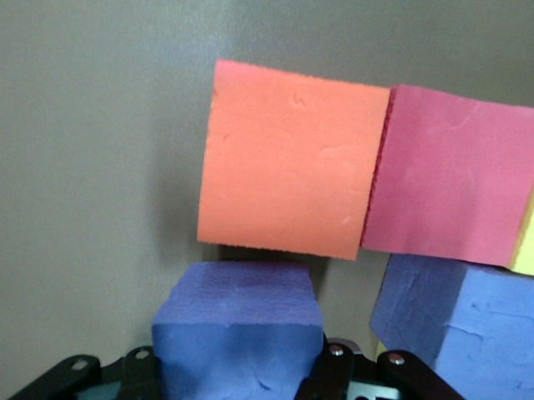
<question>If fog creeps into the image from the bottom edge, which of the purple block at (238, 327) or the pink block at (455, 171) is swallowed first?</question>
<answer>the purple block</answer>
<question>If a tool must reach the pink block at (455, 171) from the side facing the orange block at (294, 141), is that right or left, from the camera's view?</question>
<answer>left</answer>
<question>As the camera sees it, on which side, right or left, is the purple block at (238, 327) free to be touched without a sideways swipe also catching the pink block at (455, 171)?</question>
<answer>left</answer>
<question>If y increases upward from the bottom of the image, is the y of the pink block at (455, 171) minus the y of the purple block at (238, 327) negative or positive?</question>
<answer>positive</answer>
